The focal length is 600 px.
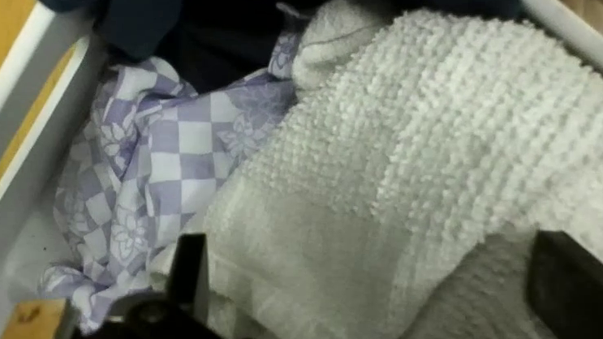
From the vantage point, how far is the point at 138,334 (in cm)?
10.3

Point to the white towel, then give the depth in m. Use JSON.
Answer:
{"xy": [446, 136], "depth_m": 0.169}

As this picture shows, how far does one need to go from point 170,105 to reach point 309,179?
0.10 m

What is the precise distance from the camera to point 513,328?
0.16 m

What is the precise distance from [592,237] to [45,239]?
0.31 meters

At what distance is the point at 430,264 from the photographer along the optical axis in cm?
16.5

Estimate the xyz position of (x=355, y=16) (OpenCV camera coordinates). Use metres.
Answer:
(0.019, -0.055, 0.218)

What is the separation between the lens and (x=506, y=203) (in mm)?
158

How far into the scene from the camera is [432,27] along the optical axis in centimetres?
18.0

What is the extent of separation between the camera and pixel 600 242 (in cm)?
15.7

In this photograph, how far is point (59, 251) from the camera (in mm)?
358

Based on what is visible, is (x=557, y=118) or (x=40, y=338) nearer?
(x=40, y=338)

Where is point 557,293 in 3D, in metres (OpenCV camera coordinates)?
(0.059, 0.029, 0.141)

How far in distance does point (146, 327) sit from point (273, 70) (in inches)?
7.00

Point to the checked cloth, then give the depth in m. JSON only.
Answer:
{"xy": [185, 144], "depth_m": 0.256}

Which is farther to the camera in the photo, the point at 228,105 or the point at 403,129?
the point at 228,105

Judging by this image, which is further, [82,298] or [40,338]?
[82,298]

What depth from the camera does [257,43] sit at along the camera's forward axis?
273 mm

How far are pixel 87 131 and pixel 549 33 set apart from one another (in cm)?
21.7
